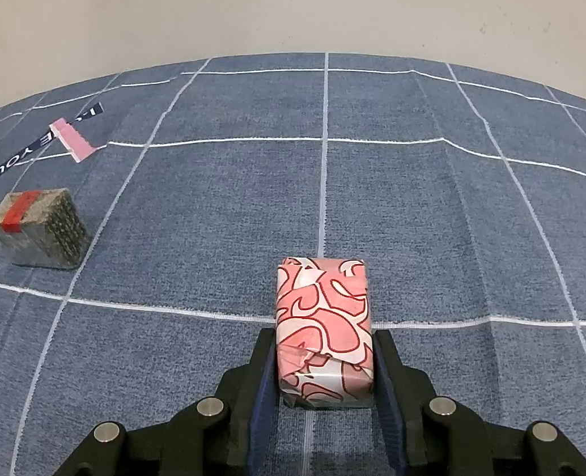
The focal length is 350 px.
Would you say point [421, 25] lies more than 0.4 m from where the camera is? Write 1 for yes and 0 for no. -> 0
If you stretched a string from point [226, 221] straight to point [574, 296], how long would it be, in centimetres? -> It's about 18.0 cm.
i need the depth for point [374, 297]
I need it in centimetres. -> Point [374, 297] sits about 14.0 cm away.
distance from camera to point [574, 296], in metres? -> Approximately 0.129 m.
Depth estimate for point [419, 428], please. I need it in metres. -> It's about 0.068 m away.
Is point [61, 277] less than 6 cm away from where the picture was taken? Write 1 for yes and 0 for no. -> 0
